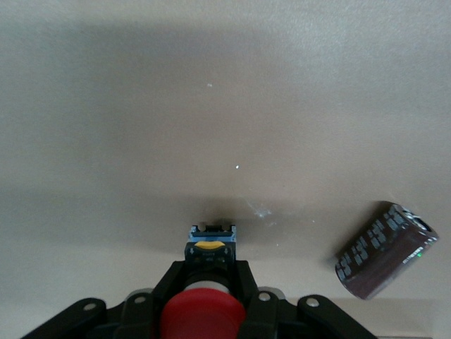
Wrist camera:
Looking at the picture, would you say the red button at x=200, y=316 is left or right of the dark cylinder at x=385, y=249?
left
Is the red button at x=200, y=316 a place that the dark cylinder at x=385, y=249 reaches by moving closer to the camera or farther from the camera?
closer
